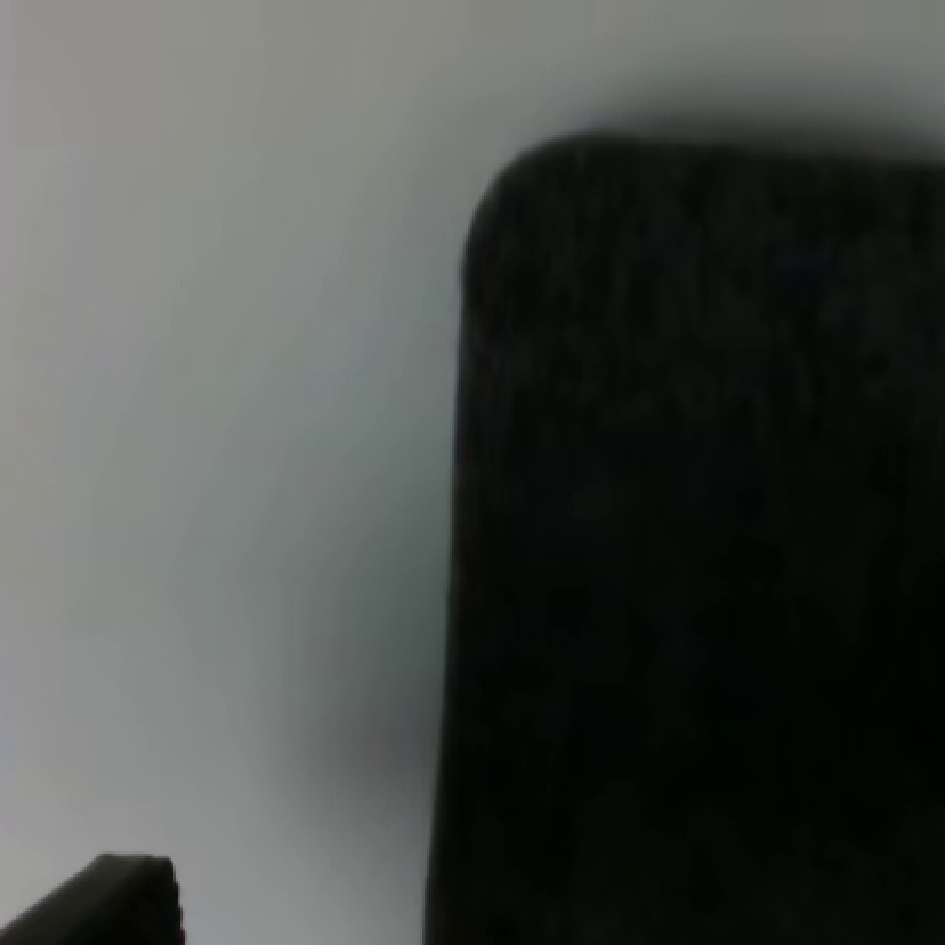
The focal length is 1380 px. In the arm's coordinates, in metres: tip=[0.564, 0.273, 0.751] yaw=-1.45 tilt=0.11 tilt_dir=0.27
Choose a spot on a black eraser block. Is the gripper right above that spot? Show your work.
Black eraser block: at (752, 617)
Spot straight below the gripper: (650, 881)
Offset right in the picture: about 0.009 m
Offset up in the picture: about 0.025 m
Picture right, in the arm's axes = (cos(yaw), sin(yaw)) = (cos(-1.45), sin(-1.45)) = (0.121, -0.993)
Picture up, in the arm's axes = (-sin(yaw), cos(yaw)) = (0.993, 0.121)
Move = offset right * picture right + offset up * picture up = 0.009 * (0.121, -0.993) + 0.025 * (0.993, 0.121) = (0.026, -0.006) m
New position = tip + move = (0.564, 0.273) + (0.026, -0.006) = (0.590, 0.267) m
Length of the move = sqrt(0.026^2 + (-0.006)^2) = 0.027 m
Lined up (within 0.02 m)? 0.027 >= 0.02, so no
